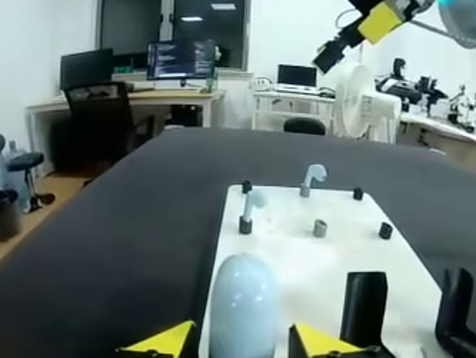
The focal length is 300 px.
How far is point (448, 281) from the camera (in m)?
0.13
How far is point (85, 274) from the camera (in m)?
0.19
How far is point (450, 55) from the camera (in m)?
2.07
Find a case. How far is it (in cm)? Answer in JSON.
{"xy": [242, 317], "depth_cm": 9.3}
